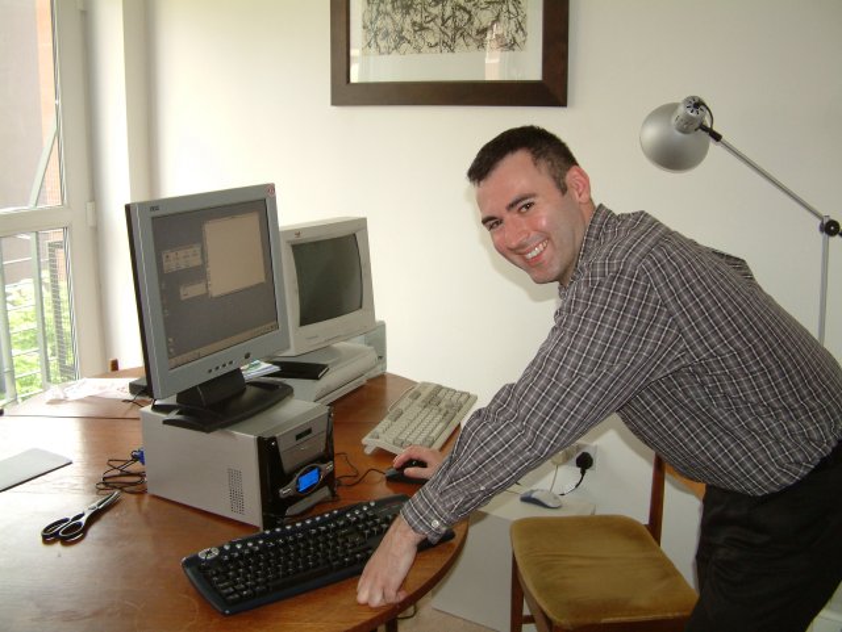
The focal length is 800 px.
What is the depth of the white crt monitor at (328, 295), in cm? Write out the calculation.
Edges: (327, 220), (327, 346)
Physical size across the view ~ 35.5 cm
Apparent size = 346 - 220 = 126 px
Depth = focal length * physical size / apparent size = 800 * 35.5 / 126 = 225.4 cm
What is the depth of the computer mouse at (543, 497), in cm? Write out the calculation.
Edges: (520, 494), (562, 505)
Physical size across the view ~ 13.6 cm
Apparent size = sqrt((562 - 520)**2 + (505 - 494)**2) = 43 px
Depth = focal length * physical size / apparent size = 800 * 13.6 / 43 = 253.0 cm
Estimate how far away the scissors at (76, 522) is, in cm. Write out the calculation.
Edges: (41, 537), (119, 497)
Physical size across the view ~ 16.0 cm
Apparent size = sqrt((119 - 41)**2 + (537 - 497)**2) = 88 px
Depth = focal length * physical size / apparent size = 800 * 16.0 / 88 = 145.5 cm
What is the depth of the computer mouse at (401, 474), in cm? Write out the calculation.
Edges: (385, 478), (425, 480)
Physical size across the view ~ 8.3 cm
Apparent size = sqrt((425 - 385)**2 + (480 - 478)**2) = 40 px
Depth = focal length * physical size / apparent size = 800 * 8.3 / 40 = 166.0 cm
